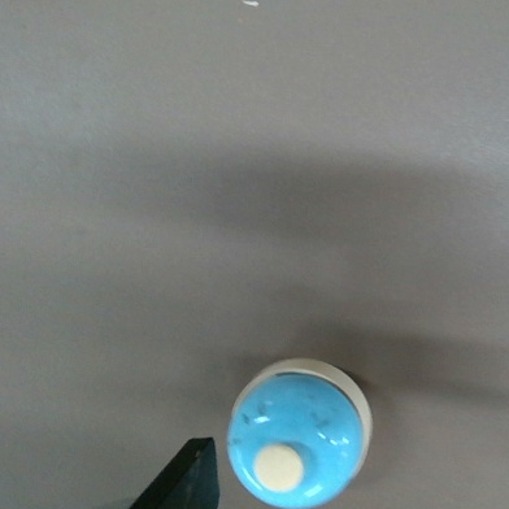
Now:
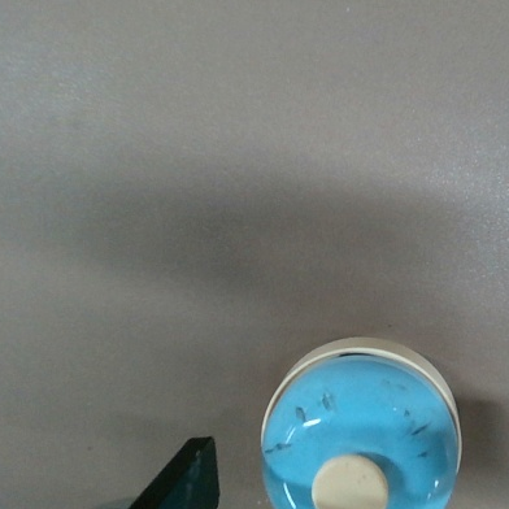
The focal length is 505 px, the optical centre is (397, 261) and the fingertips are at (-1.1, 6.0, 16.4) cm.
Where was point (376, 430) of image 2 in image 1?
[294, 426]
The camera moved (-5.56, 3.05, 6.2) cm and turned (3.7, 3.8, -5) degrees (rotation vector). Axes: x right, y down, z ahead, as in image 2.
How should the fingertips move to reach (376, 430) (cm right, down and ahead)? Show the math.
Match in image 1: (294, 426)
Lens distortion: small
Corrected for the turn = (294, 426) rotated by (-3.7, -3.8, 5) degrees = (240, 454)
Disparity in x = 240 - 376 = -136 px
Pixels from centre = 240 - 397 = -157 px
Depth = (focal length * move right - pixels from centre * move ahead) / disparity = (505 * (-5.56) - (-157) * 6.2) / (-136) = (-2807.8 - (-973.4)) / (-136) = -1834.4 / (-136) = 13.5 cm
Right of the camera = (x - centre x) * depth / focal length = (376 - 397) * 13.5 / 505 = -0.6 cm
Down from the camera = (y - centre y) * depth / focal length = (430 - 261) * 13.5 / 505 = 4.5 cm
From the fingertips = (right, down, depth) - fingertips = (-0.6, 4.5, 13.5) - (-1.1, 6.0, 16.4) = (0.5, -1.5, -2.9) cm
Would closing now pinch that exact spot? maybe
